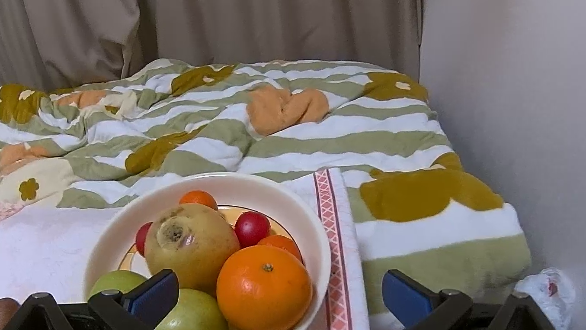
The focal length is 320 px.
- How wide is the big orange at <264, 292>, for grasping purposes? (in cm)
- Somewhere near 6 cm.
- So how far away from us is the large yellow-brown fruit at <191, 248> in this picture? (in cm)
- 20 cm from the camera.
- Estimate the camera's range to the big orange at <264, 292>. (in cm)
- Somewhere near 18 cm.
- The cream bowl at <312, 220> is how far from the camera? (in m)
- Close to 0.25 m.
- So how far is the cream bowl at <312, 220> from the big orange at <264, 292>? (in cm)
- My estimate is 9 cm.
